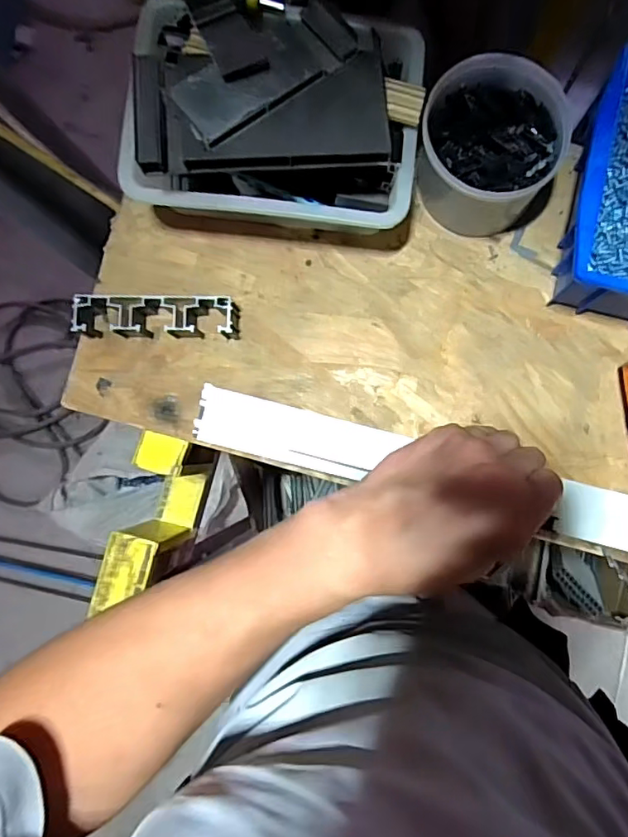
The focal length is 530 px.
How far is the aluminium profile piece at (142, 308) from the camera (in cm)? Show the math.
Edges: (71, 316), (239, 316)
Physical size ≈ 14.7 cm
Apparent size = 239 - 71 = 168 px
Distance from the camera = focal length × physical size / apparent size = 530 × 14.7 / 168 = 46.4 cm
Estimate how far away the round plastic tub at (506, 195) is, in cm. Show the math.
Edges: (493, 52), (493, 236)
Physical size ≈ 16.0 cm
Apparent size = 236 - 52 = 184 px
Distance from the camera = focal length × physical size / apparent size = 530 × 16.0 / 184 = 46.1 cm
